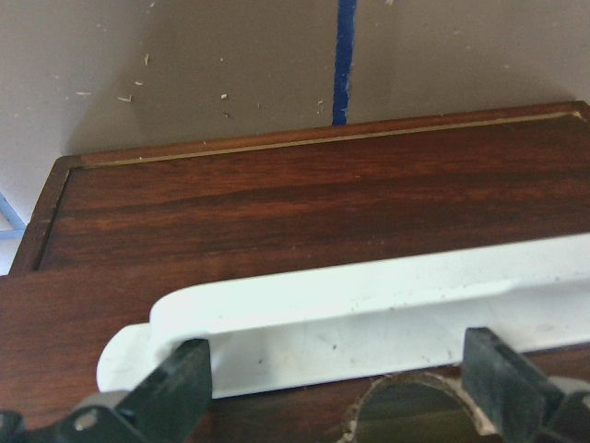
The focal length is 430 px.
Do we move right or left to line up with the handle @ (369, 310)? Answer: right
